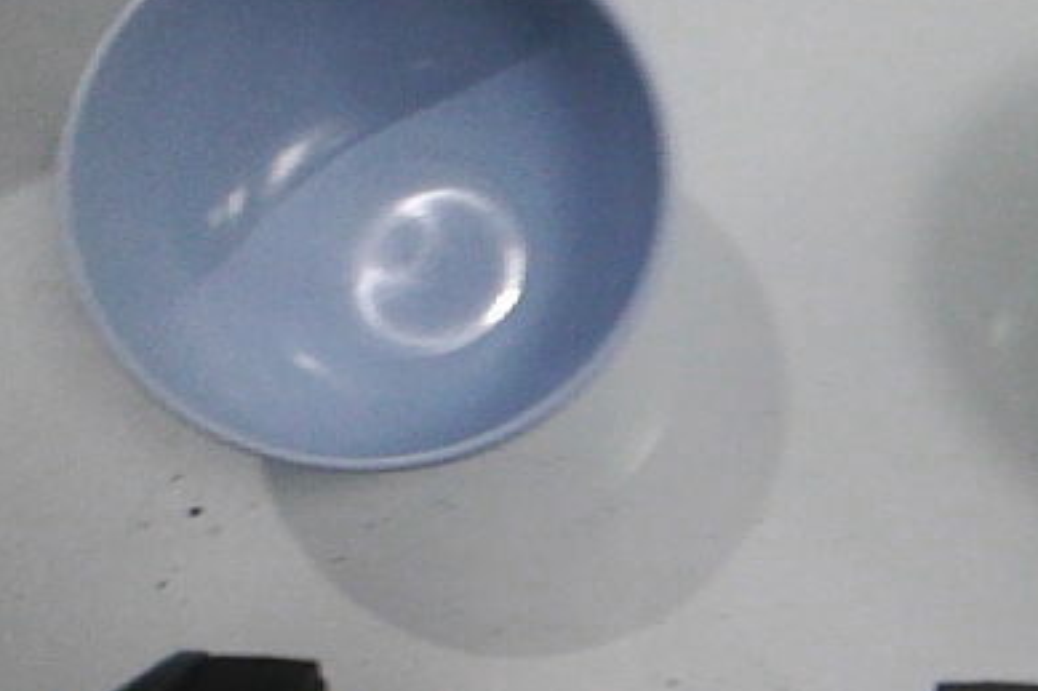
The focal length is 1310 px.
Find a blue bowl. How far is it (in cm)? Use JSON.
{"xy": [364, 158], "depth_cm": 34.3}
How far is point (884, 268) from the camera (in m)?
0.34
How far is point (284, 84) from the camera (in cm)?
32.8
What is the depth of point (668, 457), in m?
0.33
